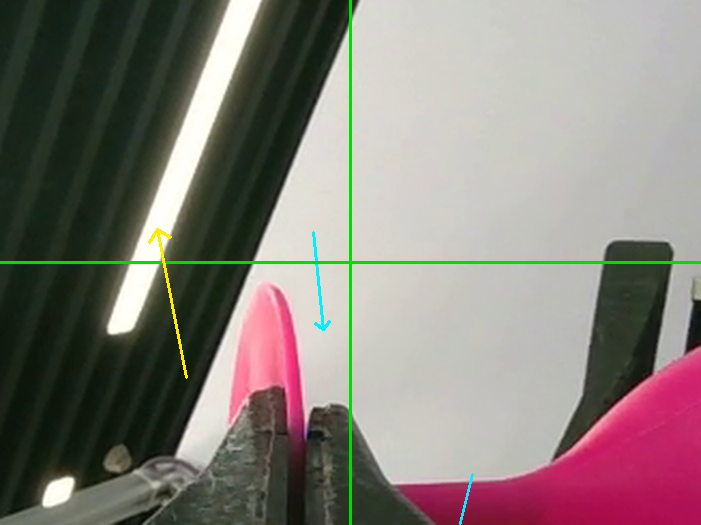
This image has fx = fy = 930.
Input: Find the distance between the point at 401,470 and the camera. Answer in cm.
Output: 85.6 cm
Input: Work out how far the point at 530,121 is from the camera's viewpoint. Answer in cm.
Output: 77.8 cm
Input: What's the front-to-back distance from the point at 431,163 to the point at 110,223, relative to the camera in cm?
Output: 154.0 cm
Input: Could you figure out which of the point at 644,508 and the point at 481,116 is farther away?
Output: the point at 481,116
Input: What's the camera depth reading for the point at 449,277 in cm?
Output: 82.0 cm
